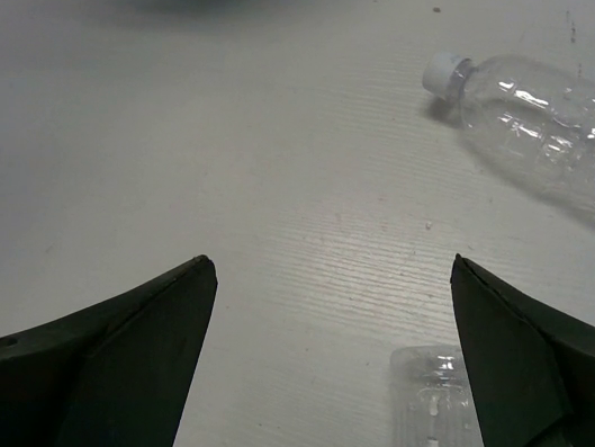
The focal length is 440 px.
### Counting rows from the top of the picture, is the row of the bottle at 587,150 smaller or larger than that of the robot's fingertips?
Smaller

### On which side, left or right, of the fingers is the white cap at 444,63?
Right

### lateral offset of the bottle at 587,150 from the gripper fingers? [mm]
Right by 160 mm

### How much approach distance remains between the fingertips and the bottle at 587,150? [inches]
Roughly 5.3 in

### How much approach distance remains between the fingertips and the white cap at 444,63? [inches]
Roughly 7.6 in

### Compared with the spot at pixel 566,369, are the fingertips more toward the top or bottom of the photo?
Top

